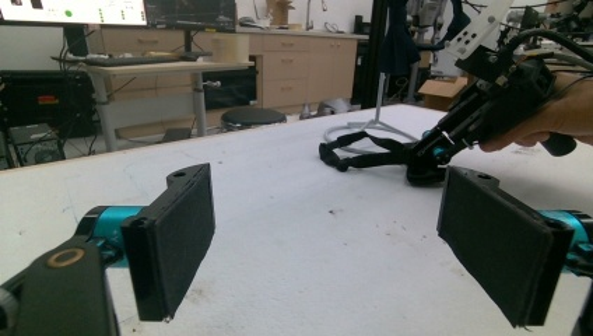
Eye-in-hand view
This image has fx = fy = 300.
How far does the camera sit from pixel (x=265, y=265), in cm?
Roughly 19.5cm
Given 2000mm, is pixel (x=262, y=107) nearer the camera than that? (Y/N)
N
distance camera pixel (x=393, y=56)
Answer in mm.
Roughly 333mm
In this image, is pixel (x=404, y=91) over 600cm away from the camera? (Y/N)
N
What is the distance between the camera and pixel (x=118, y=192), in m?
Roughly 0.275m
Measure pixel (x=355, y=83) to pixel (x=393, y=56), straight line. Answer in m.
Roughly 3.424m
